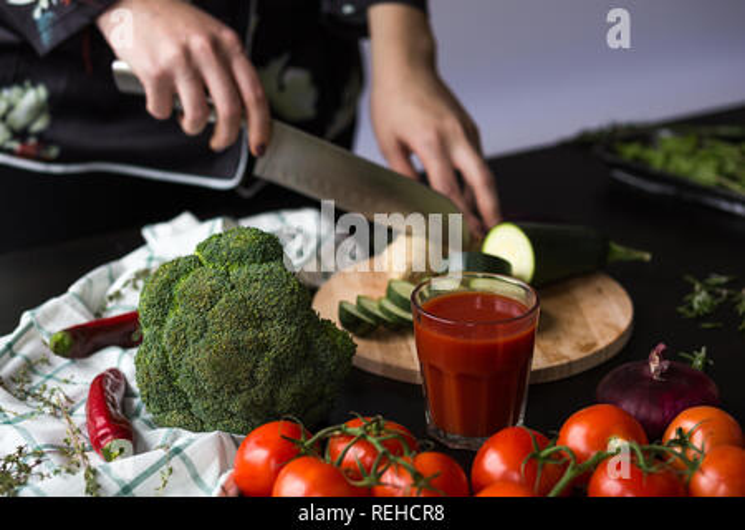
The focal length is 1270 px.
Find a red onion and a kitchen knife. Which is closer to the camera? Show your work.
Red onion: at (656, 390), depth ≈ 81.0 cm
Kitchen knife: at (331, 171), depth ≈ 99.6 cm
Compare the depths: 81.0 < 99.6
Closer to the camera: red onion
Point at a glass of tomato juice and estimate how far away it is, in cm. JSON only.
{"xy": [474, 353], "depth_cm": 80.3}
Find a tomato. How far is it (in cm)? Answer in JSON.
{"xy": [426, 467], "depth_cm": 71.7}
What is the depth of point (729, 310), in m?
0.99
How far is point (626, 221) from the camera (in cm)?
119.1
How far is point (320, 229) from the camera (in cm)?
111.1
